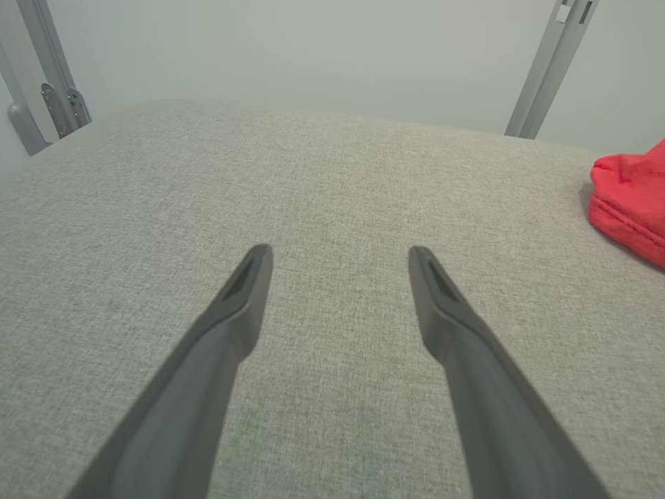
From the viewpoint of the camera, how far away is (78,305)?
0.182m

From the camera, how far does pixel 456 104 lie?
0.677 m

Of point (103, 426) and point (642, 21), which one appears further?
point (642, 21)

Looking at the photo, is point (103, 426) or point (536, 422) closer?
point (536, 422)

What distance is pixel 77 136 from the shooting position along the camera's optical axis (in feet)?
1.126

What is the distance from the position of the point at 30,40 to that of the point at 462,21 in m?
0.859

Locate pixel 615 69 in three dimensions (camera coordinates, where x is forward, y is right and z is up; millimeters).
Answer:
(603, 524, 333)

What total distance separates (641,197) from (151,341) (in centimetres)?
32.5

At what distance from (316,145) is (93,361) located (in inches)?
9.65

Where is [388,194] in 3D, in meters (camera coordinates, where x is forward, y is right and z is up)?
(0.269, 0.044, 0.044)

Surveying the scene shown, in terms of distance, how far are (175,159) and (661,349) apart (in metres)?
0.363

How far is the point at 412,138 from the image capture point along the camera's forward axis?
1.178ft

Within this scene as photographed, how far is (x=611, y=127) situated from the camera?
0.670 metres

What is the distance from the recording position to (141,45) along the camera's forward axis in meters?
0.667

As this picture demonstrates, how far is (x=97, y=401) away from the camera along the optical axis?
15.1 cm

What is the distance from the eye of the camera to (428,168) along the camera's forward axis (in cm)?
30.6

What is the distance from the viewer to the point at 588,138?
27.24 inches

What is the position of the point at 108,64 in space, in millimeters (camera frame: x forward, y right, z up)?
(699, -482, 399)

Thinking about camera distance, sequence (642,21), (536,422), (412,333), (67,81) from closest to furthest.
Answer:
(536,422)
(412,333)
(642,21)
(67,81)

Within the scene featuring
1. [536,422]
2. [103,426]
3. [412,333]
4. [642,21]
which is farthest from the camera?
[642,21]

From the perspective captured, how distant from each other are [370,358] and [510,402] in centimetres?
11.4

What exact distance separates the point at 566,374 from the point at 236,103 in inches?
16.25

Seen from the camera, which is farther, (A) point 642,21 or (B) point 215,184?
(A) point 642,21
